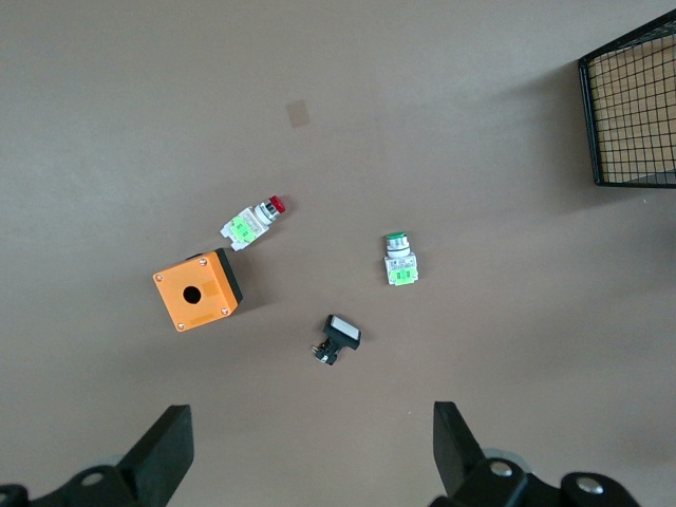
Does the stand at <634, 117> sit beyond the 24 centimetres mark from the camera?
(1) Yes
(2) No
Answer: 1
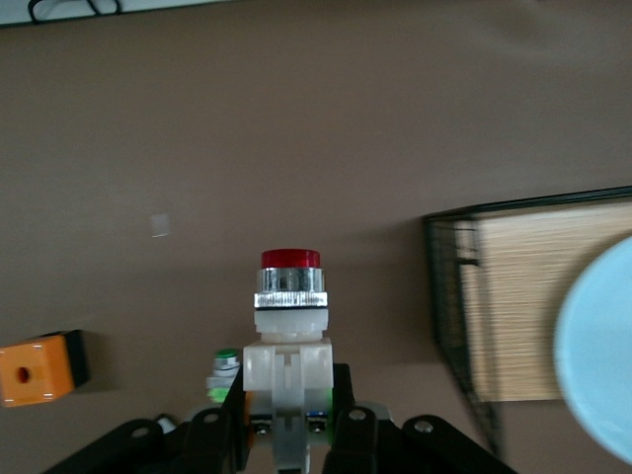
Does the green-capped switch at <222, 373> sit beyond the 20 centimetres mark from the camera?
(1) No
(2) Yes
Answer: 2
